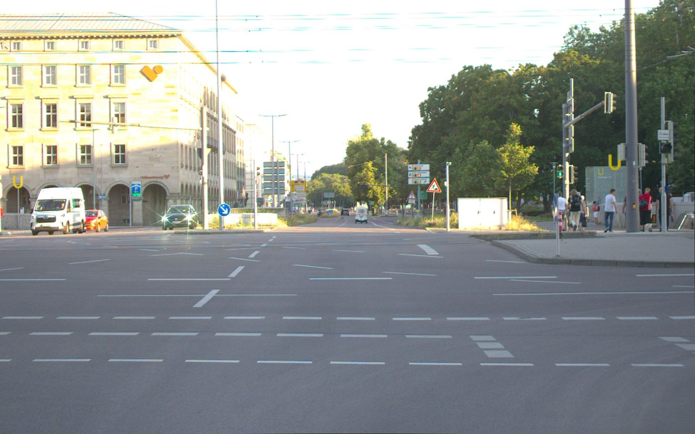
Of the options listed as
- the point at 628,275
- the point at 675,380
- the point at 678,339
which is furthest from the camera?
the point at 628,275

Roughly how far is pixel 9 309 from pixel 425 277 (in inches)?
334

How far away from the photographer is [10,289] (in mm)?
21254

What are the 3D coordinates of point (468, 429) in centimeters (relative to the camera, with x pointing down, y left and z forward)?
(153, -87, 879)

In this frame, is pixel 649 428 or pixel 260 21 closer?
pixel 649 428

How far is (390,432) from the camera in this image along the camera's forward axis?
870cm

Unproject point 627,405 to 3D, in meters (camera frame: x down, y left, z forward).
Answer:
(1.53, -2.25, 9.89)

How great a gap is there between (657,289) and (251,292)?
21.4 ft

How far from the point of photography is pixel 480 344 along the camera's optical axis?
13.6 m

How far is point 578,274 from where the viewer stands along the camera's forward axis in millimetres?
23607

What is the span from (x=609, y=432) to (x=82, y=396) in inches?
163

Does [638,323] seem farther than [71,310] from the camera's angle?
No

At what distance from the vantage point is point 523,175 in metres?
72.1

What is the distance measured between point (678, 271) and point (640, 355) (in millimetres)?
11488

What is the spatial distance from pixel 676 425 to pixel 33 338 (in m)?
7.80

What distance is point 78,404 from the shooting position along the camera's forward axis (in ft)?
31.3

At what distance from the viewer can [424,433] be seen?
28.4 ft

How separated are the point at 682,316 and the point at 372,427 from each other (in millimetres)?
8657

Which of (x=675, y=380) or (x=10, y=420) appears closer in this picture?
(x=10, y=420)

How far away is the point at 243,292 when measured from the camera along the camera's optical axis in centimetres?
2006

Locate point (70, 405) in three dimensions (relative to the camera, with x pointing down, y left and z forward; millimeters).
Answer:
(1470, 2100, 9492)

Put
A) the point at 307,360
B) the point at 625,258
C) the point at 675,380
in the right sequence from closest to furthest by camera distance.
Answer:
1. the point at 675,380
2. the point at 307,360
3. the point at 625,258

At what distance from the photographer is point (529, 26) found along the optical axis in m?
38.5
